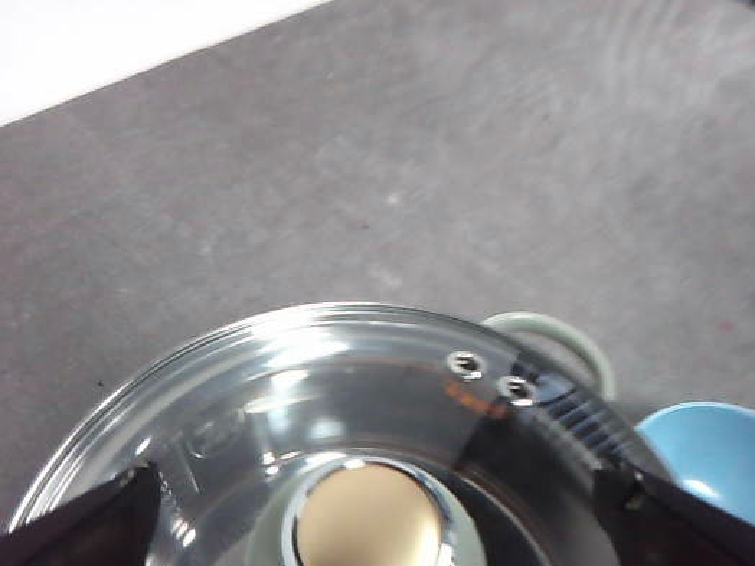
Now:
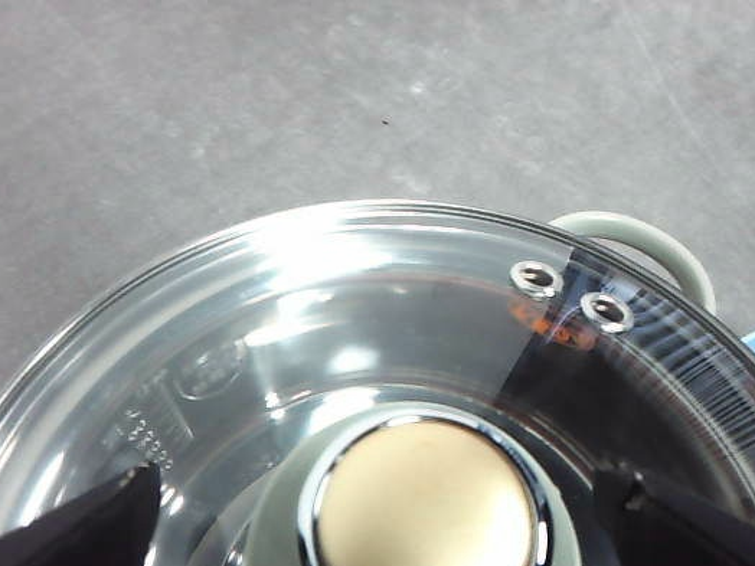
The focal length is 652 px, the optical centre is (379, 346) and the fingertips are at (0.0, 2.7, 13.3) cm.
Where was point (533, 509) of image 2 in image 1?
[443, 524]
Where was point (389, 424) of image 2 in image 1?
[347, 466]
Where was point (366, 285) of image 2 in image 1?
[340, 367]
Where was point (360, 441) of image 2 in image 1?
[326, 478]
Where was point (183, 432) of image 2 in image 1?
[191, 485]
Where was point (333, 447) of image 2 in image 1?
[308, 482]
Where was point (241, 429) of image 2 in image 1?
[240, 482]
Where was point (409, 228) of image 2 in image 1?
[373, 323]
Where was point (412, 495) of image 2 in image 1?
[361, 514]
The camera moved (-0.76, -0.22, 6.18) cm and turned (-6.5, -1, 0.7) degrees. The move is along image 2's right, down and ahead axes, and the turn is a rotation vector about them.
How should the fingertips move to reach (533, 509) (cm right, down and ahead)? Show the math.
In image 1: (443, 524)
Lens distortion: small
Without the rotation = (443, 524) rotated by (6.5, 1, -0.7) degrees = (455, 446)
Disparity in x = 455 - 533 = -78 px
Pixels from centre = 455 - 379 = 76 px
Depth = (focal length · move right - pixels from centre · move ahead) / disparity = (652 · (-0.76) - 76 · 6.18) / (-78) = (-495.52 - 469.68) / (-78) = -965.2 / (-78) = 12.4 cm
Right of the camera = (x - centre x) · depth / focal length = (533 - 379) · 12.4 / 652 = 2.9 cm
Down from the camera = (y - centre y) · depth / focal length = (509 - 346) · 12.4 / 652 = 3.1 cm
Offset = (right, down, depth) - fingertips = (2.9, 3.1, 12.4) - (0.0, 2.7, 13.3) = (2.9, 0.4, -0.9) cm
If I closed now, would that point be between the fingertips? maybe
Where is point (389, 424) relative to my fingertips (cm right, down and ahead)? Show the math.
In image 1: (347, 466)
Lens distortion: small
Without the rotation = (347, 466) rotated by (6.5, 1, -0.7) degrees = (360, 391)
Disparity in y = 391 - 424 = -33 px
Pixels from centre = 391 - 346 = 45 px
Depth = (focal length · move down - pixels from centre · move ahead) / disparity = (652 · (-0.22) - 45 · 6.18) / (-33) = (-143.44 - 278.1) / (-33) = -421.54 / (-33) = 12.8 cm
Right of the camera = (x - centre x) · depth / focal length = (389 - 379) · 12.8 / 652 = 0.2 cm
Down from the camera = (y - centre y) · depth / focal length = (424 - 346) · 12.8 / 652 = 1.5 cm
Offset = (right, down, depth) - fingertips = (0.2, 1.5, 12.8) - (0.0, 2.7, 13.3) = (0.2, -1.2, -0.5) cm
If I closed now, would that point be between the fingertips? maybe
